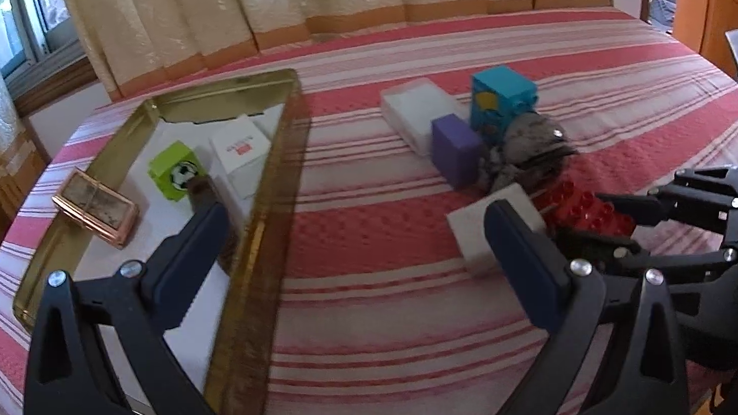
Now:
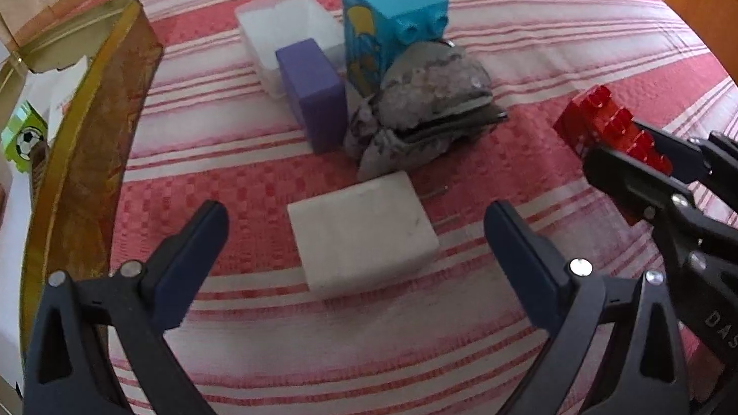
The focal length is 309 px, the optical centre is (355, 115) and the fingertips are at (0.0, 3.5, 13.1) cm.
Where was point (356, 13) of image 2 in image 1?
[483, 97]
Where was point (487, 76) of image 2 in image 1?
[563, 131]
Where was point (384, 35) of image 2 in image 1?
[505, 109]
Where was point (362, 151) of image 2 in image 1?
[491, 182]
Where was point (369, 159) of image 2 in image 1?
[499, 184]
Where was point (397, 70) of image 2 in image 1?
[513, 129]
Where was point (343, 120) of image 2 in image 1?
[476, 165]
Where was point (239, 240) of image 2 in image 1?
[408, 245]
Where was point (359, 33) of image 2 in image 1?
[484, 109]
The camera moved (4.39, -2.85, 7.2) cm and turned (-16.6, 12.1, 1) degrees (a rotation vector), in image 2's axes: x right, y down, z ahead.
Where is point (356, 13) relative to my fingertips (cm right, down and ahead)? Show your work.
Match in image 1: (483, 97)
Lens distortion: too large to triangulate
Depth ≈ 12.7 cm
Right of the camera = (x - centre x) * depth / focal length = (356 - 355) * 12.7 / 309 = 0.0 cm
Down from the camera = (y - centre y) * depth / focal length = (13 - 115) * 12.7 / 309 = -4.2 cm
From the fingertips = (right, down, depth) - fingertips = (0.0, -4.2, 12.7) - (0.0, 3.5, 13.1) = (0.0, -7.7, -0.4) cm
Between the fingers? no
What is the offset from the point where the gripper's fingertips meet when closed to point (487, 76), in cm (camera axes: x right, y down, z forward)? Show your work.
Match in image 1: (563, 131)
Lens distortion: too large to triangulate
Depth ≈ 11.6 cm
Right of the camera ≈ 5.4 cm
Down from the camera ≈ -1.5 cm
From the fingertips = (right, down, depth) - fingertips = (5.4, -1.5, 11.6) - (0.0, 3.5, 13.1) = (5.4, -5.0, -1.5) cm
Between the fingers? no
